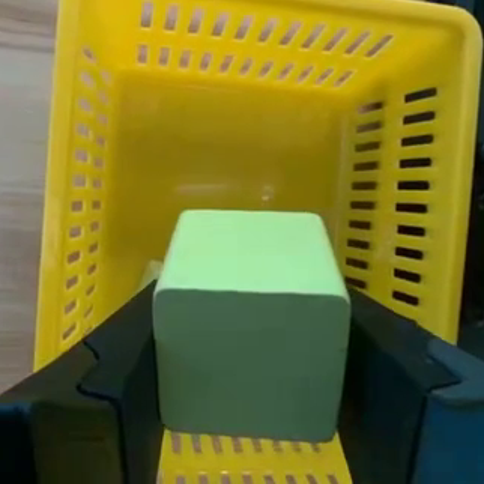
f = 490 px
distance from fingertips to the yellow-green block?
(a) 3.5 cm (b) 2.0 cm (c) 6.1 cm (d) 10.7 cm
a
